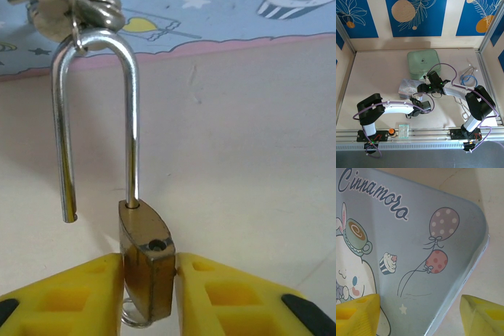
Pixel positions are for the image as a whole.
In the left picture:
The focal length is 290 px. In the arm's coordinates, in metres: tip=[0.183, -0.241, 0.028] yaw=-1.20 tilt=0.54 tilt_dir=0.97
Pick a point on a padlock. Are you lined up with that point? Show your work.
Padlock: at (145, 253)
Spot straight below the gripper: (148, 267)
Gap right in the image ≈ 0.003 m
Gap up in the image ≈ 0.010 m
Image right, in the arm's axes = (cos(yaw), sin(yaw)) = (cos(-1.20), sin(-1.20)) = (0.362, -0.932)
Image up, in the arm's axes = (-sin(yaw), cos(yaw)) = (0.932, 0.362)
Move = gap right × image right + gap up × image up = 0.003 × (0.362, -0.932) + 0.010 × (0.932, 0.362) = (0.010, 0.001) m
New position = tip + move = (0.183, -0.241) + (0.010, 0.001) = (0.193, -0.240) m
Length of the move = √(0.010² + 0.001²) = 0.010 m
Lined up (within 0.02 m)? 0.010 < 0.02, so yes
